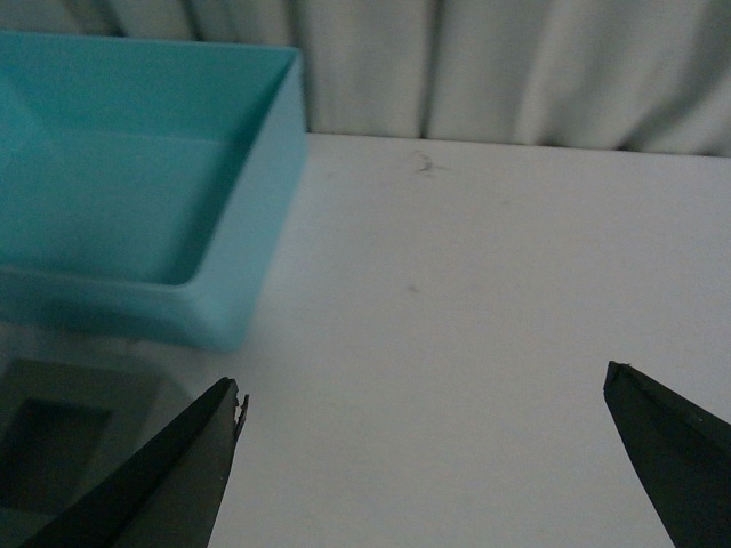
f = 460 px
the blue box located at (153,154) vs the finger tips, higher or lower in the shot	higher
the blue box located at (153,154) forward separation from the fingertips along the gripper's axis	381 mm
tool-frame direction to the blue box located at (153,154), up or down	down
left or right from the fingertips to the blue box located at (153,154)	left
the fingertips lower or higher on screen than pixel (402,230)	lower
